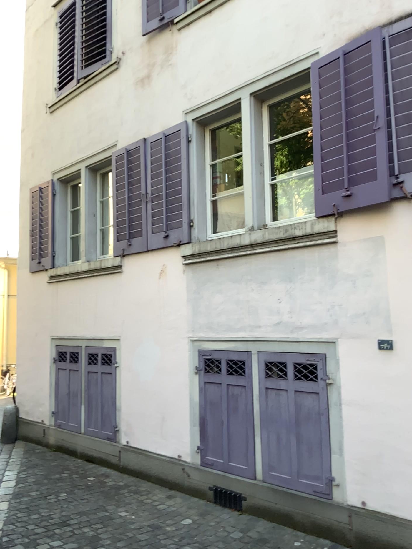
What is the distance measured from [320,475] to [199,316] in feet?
6.13

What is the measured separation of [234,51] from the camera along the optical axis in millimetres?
4723

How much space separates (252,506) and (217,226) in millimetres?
2669

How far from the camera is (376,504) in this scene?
346cm

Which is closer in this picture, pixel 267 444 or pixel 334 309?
pixel 334 309

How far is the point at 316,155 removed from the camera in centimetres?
394

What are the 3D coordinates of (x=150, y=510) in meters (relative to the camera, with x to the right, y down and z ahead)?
(-0.50, 2.16, 4.29)

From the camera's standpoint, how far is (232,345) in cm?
453

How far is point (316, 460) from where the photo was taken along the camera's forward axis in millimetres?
3864

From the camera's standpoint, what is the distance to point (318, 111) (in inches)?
155

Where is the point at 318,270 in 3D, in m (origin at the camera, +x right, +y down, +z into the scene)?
(0.95, -0.03, 3.95)

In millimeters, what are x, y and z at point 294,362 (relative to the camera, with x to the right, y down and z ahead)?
(768, 769, 4067)

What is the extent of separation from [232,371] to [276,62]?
2.91m

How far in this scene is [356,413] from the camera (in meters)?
3.64

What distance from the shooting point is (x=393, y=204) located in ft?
11.5

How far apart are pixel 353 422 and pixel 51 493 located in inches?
121

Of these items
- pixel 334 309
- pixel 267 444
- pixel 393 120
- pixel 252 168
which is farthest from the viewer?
pixel 252 168

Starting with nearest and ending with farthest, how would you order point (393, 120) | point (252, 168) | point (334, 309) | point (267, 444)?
point (393, 120)
point (334, 309)
point (267, 444)
point (252, 168)

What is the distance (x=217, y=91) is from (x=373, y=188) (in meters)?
2.15

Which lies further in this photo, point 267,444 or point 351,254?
point 267,444

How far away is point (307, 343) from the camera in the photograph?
397cm

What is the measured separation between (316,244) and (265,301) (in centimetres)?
71
